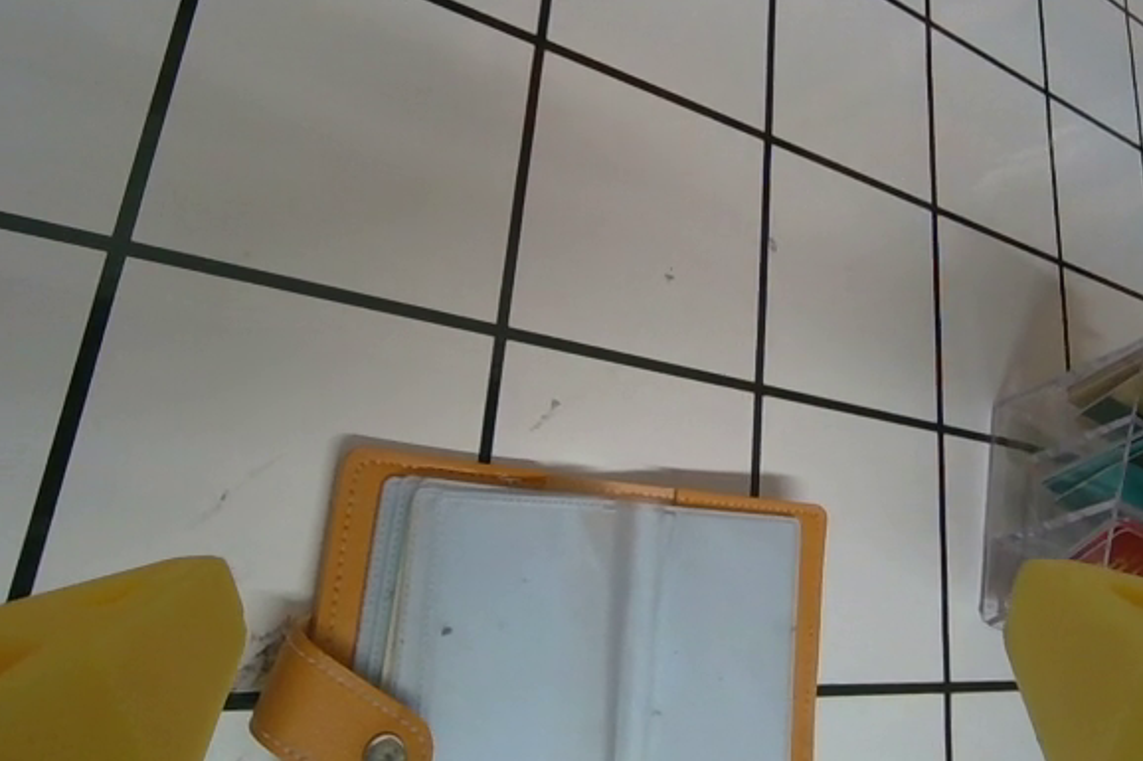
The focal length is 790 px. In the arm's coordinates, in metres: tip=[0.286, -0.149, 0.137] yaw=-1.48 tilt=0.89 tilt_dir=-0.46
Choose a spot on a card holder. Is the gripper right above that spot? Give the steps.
Card holder: pixel (566, 627)
Spot straight below the gripper: (353, 556)
Offset right in the picture ~ 0.058 m
Offset up in the picture ~ -0.019 m
Picture right, in the arm's axes = (cos(yaw), sin(yaw)) = (cos(-1.48), sin(-1.48)) = (0.091, -0.996)
Picture up, in the arm's axes = (-sin(yaw), cos(yaw)) = (0.996, 0.091)
Move = offset right * picture right + offset up * picture up = 0.058 * (0.091, -0.996) + (-0.019) * (0.996, 0.091) = (-0.014, -0.059) m
New position = tip + move = (0.286, -0.149) + (-0.014, -0.059) = (0.272, -0.208) m
Length of the move = sqrt((-0.014)**2 + (-0.059)**2) = 0.061 m
Lined up (within 0.02 m)? 0.061 >= 0.02, so no
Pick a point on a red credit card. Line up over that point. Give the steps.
Red credit card: pixel (1134, 548)
Spot straight below the gripper: (353, 556)
Offset right in the picture ~ 0.281 m
Offset up in the picture ~ 0.000 m
Picture right, in the arm's axes = (cos(yaw), sin(yaw)) = (cos(-1.48), sin(-1.48)) = (0.091, -0.996)
Picture up, in the arm's axes = (-sin(yaw), cos(yaw)) = (0.996, 0.091)
Move = offset right * picture right + offset up * picture up = 0.281 * (0.091, -0.996) + 0.000 * (0.996, 0.091) = (0.026, -0.280) m
New position = tip + move = (0.286, -0.149) + (0.026, -0.280) = (0.312, -0.429) m
Length of the move = sqrt(0.026**2 + (-0.280)**2) = 0.281 m
Lined up before the move (within 0.02 m)? 0.281 >= 0.02, so no
